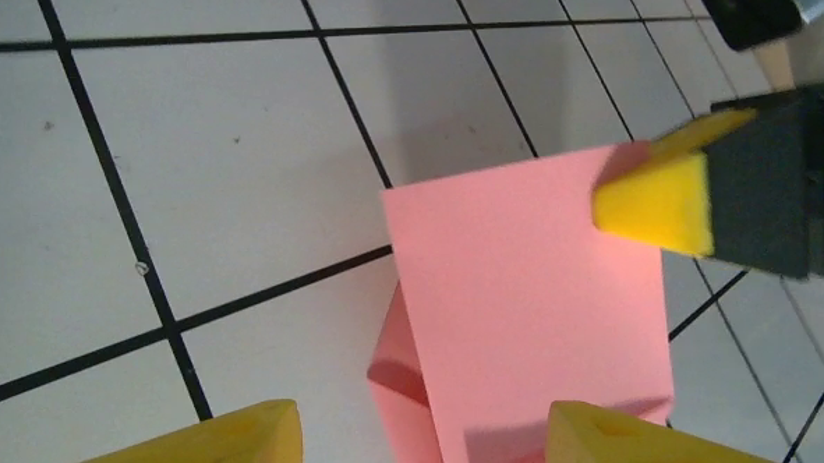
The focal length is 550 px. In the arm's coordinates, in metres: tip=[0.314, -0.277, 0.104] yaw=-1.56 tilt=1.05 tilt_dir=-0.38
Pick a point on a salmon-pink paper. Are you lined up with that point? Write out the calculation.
Salmon-pink paper: pixel (523, 310)
Where the gripper would land if it went straight down: (243, 458)
Error right in the image ≈ 0.074 m
Error up in the image ≈ 0.047 m
Image right, in the arm's axes = (cos(yaw), sin(yaw)) = (cos(-1.56), sin(-1.56)) = (0.011, -1.000)
Image up, in the arm's axes = (-sin(yaw), cos(yaw)) = (1.000, 0.011)
Move = error right × image right + error up × image up = 0.074 × (0.011, -1.000) + 0.047 × (1.000, 0.011) = (0.048, -0.073) m
Target = tip + move = (0.314, -0.277) + (0.048, -0.073) = (0.362, -0.350) m
Distance to move = √(0.048² + (-0.073)²) = 0.087 m
Lined up (within 0.02 m)? 0.087 ≥ 0.02, so no
